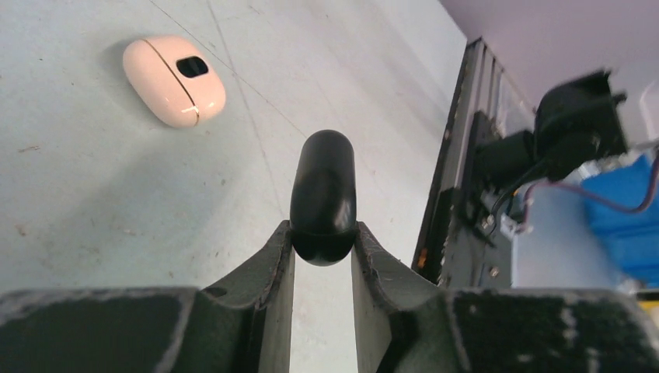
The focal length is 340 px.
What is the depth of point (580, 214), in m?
0.642
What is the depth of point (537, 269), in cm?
44.1
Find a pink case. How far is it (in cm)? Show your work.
Position in the image: (184, 99)
Endpoints: (145, 38), (202, 120)
Size in the image = sqrt((202 - 145)^2 + (120 - 38)^2) = 100 px
True size ≈ 5.2 cm
Distance from the camera = focal length * true size / size in the image = 340 * 5.2 / 100 = 17.7 cm
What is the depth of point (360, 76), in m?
0.332
